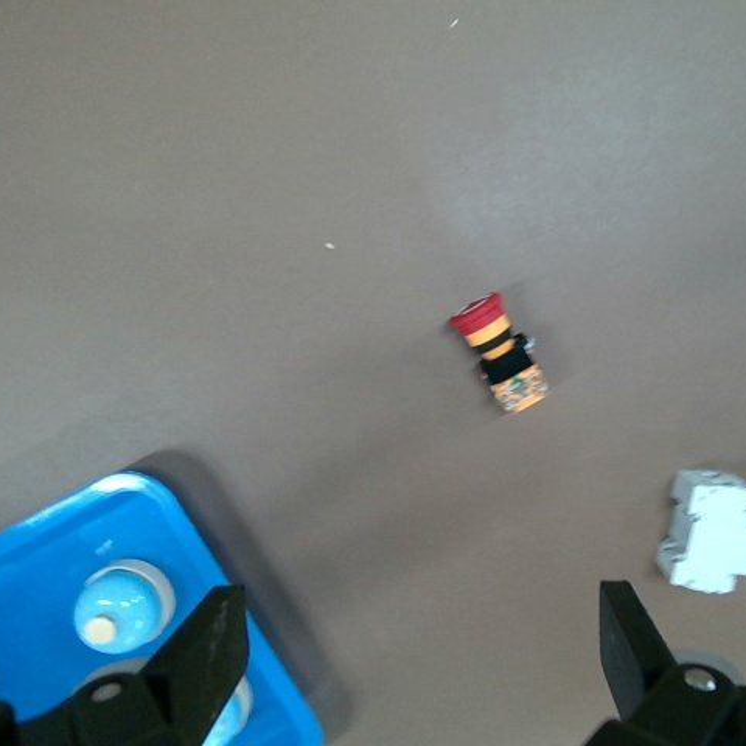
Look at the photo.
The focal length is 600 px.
Operator: Reading the photo left to right like a line of English text, do you come to the white circuit breaker after or before the photo's centre?
Robot: after
Operator: If the camera had to dodge the blue tray @ [25, 575], which way should it dodge, left or right?
Robot: right
Operator: If you had to nudge the white circuit breaker into the gripper's reach, which direction, left or right, in the camera frame would you nudge it?
Robot: left
